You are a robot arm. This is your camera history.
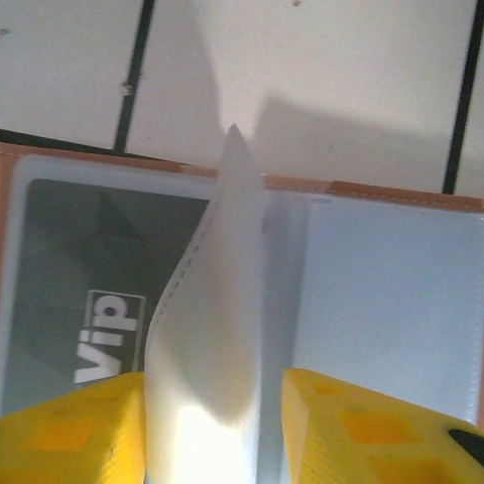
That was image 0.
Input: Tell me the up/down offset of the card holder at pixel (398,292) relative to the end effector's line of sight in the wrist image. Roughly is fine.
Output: 11 mm up.
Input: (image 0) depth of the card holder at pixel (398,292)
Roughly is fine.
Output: Around 112 mm.
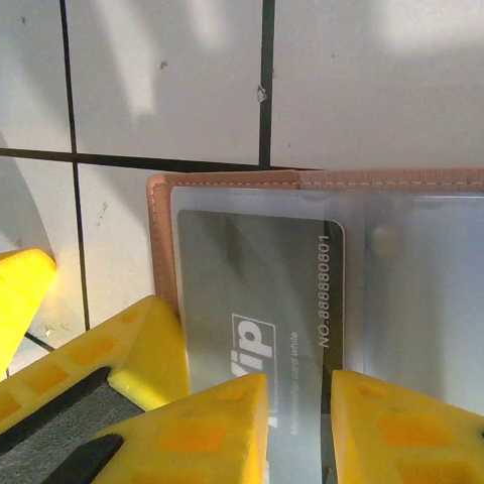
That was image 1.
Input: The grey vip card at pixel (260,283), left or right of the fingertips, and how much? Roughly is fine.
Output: 10 mm to the left.
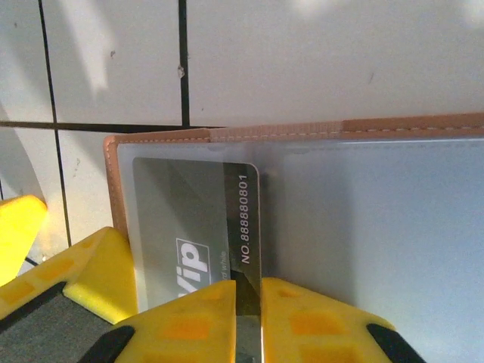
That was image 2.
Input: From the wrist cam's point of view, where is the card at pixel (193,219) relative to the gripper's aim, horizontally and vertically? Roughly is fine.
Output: 19 mm to the left, 15 mm up.
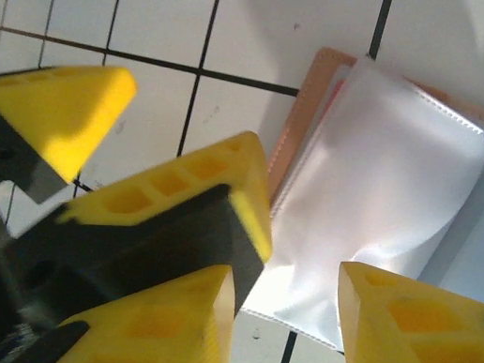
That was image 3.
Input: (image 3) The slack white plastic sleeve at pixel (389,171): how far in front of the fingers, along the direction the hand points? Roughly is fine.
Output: Around 61 mm.
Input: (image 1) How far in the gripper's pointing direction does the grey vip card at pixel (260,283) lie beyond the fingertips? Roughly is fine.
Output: Around 19 mm.
